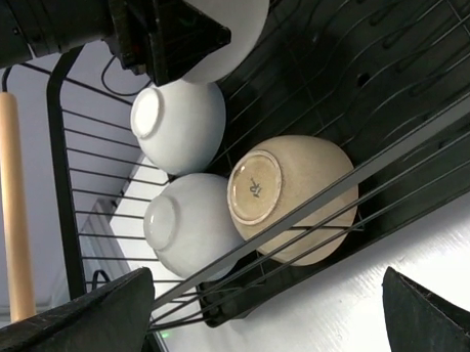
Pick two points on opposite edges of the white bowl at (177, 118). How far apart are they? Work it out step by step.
Physical size: about 9.9 cm
Opposite edges: (136, 137), (225, 117)
Size in pixels = sqrt((225 - 136)^2 + (137 - 117)^2) = 91 px
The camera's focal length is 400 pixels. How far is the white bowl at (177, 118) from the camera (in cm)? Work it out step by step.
Depth = focal length * physical size / size in pixels = 400 * 9.9 / 91 = 43.5 cm
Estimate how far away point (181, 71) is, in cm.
33.3
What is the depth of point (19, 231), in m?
0.363
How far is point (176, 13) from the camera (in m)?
0.295
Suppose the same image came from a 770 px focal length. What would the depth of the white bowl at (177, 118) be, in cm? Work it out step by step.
Depth = focal length * physical size / size in pixels = 770 * 9.9 / 91 = 83.8 cm
